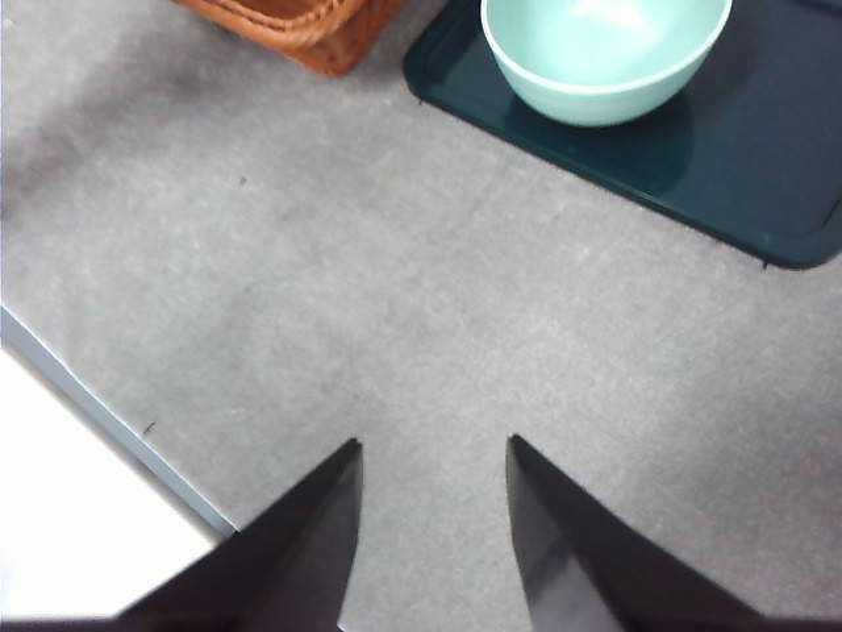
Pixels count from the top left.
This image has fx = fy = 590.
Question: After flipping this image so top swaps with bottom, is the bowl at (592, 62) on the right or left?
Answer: right

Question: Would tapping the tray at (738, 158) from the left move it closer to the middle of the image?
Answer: no

